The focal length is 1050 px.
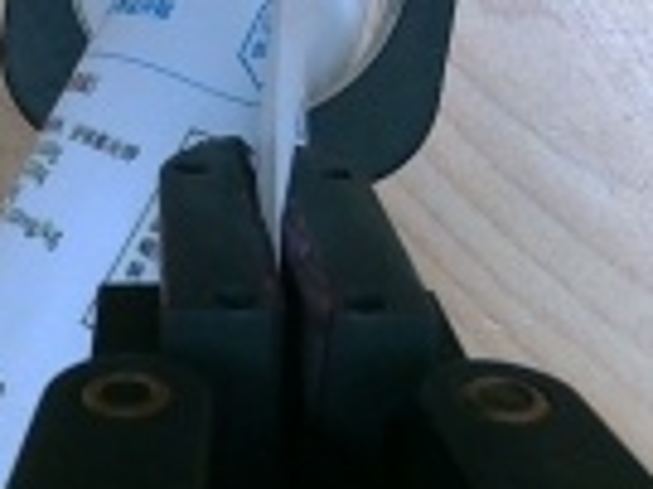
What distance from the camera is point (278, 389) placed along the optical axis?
8.3 cm

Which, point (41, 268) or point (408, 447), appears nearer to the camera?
point (408, 447)

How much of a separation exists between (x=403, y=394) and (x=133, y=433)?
2.2 centimetres

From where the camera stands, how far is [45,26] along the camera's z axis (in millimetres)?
165

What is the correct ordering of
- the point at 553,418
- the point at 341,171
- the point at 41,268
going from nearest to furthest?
the point at 553,418, the point at 341,171, the point at 41,268

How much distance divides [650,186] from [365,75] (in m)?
0.12

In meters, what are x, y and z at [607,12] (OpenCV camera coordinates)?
(0.066, -0.056, 0.263)

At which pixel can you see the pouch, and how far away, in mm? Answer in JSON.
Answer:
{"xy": [162, 70], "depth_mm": 122}

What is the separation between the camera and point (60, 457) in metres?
0.07

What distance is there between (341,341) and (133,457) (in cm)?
2.0

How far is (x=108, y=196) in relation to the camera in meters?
0.13

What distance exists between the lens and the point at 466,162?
26.2 cm

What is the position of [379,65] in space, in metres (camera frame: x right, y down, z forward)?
(0.008, -0.029, 0.174)

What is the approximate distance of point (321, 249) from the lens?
0.09 metres

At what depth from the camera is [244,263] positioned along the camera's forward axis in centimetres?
8.6

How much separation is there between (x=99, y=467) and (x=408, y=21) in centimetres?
12.3

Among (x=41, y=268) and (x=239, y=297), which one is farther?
(x=41, y=268)

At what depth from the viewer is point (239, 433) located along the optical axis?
82mm
